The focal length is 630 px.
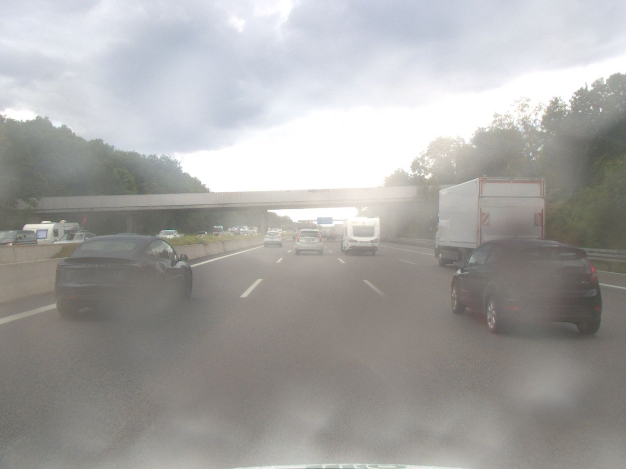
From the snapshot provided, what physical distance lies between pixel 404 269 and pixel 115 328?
1823cm

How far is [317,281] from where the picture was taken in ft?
65.6

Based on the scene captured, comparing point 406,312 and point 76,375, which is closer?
point 76,375

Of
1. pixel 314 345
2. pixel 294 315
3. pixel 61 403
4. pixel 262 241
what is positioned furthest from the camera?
pixel 262 241

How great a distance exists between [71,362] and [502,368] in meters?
4.96

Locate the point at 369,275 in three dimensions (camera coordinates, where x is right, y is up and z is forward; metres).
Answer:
(2.02, -1.40, 22.47)

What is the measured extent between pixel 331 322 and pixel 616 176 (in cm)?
2884

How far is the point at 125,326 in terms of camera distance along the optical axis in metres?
9.42

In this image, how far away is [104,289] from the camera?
30.3ft

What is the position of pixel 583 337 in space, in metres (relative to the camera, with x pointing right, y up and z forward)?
(3.78, -1.37, 8.78)

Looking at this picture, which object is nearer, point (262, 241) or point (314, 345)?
point (314, 345)

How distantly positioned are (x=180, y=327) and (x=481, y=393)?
5.67m

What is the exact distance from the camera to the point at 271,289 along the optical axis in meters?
16.8

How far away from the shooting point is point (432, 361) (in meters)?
7.48

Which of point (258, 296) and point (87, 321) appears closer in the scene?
point (87, 321)

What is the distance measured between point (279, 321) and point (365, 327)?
157 centimetres

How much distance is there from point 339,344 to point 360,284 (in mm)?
10187

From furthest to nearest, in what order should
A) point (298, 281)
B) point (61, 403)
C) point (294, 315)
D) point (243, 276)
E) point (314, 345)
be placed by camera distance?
point (243, 276)
point (298, 281)
point (294, 315)
point (314, 345)
point (61, 403)

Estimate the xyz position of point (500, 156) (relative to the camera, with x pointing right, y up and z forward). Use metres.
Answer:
(6.69, 2.67, 22.45)

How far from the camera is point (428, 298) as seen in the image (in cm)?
1468

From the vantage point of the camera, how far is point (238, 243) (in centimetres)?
5831

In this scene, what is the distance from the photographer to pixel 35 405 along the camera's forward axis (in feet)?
18.3

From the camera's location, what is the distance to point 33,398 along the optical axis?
19.0ft
